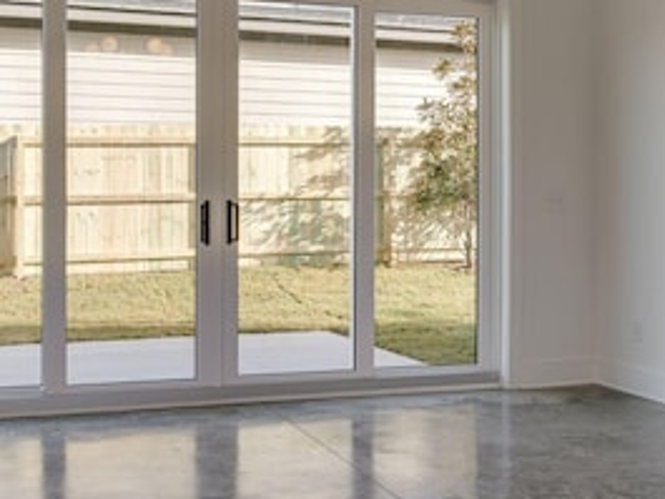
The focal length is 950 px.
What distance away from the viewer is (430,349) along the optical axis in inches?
237

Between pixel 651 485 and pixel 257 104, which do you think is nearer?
pixel 651 485

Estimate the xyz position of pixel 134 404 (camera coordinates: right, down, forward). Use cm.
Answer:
(-111, 86, 519)

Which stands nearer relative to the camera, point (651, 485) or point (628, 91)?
point (651, 485)

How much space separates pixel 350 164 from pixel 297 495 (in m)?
2.45

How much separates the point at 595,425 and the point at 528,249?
52.0 inches

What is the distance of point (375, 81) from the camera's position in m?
5.74

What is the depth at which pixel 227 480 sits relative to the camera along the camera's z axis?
3.91m

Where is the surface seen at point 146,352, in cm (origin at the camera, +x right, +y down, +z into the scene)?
(-106, 58, 529)

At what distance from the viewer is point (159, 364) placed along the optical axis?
531 centimetres

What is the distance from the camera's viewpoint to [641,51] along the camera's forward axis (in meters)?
5.80

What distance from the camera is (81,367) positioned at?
513 centimetres

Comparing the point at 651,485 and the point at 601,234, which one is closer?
the point at 651,485

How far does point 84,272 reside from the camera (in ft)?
16.7

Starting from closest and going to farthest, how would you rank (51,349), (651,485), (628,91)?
(651,485)
(51,349)
(628,91)

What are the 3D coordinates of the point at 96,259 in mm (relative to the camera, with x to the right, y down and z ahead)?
(-1299, 56, 5108)

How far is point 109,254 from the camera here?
513 cm

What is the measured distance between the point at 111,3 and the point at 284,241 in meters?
1.66

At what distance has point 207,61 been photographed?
17.5 feet

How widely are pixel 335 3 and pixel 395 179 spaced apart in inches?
43.5

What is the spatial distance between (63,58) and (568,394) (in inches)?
138

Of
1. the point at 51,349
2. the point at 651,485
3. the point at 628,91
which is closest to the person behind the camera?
the point at 651,485

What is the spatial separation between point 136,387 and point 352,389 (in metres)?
1.30
